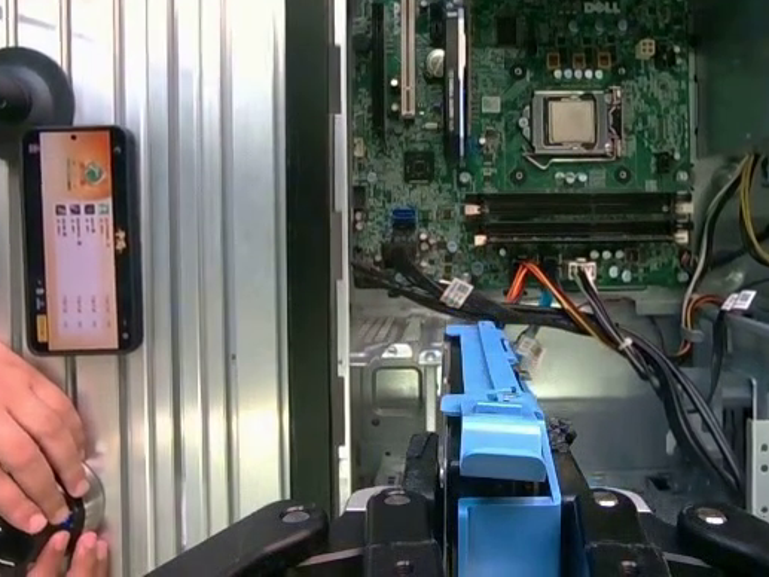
> Getting the phone at (78, 171) to the motherboard at (521, 109) means moving it which way on screen, right or left?
Right
> Is the width of the phone at (78, 171) larger than 3 cm?
Yes
